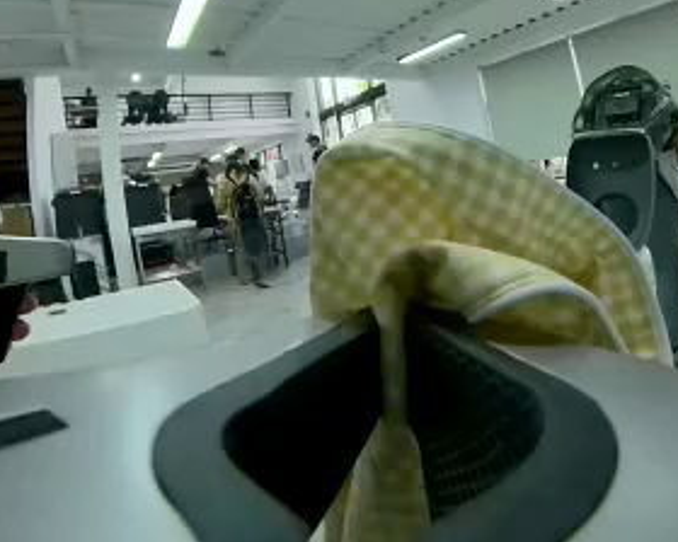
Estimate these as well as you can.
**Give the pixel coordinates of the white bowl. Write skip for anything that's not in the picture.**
skip

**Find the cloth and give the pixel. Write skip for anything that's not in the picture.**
(473, 209)

